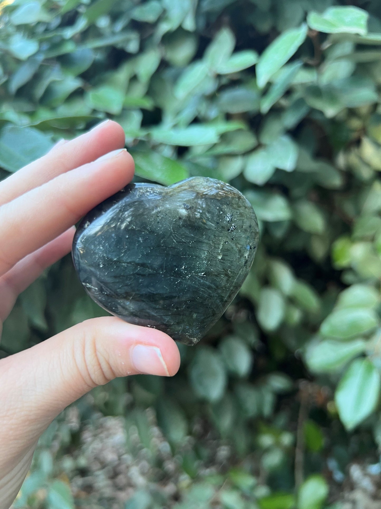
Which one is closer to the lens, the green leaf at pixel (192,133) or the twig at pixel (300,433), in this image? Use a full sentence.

Between the green leaf at pixel (192,133) and the twig at pixel (300,433), the one that comes first in depth is the green leaf.

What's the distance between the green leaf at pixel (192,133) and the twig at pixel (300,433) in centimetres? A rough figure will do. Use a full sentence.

As the crow flies, the green leaf at pixel (192,133) to the twig at pixel (300,433) is 29 cm.

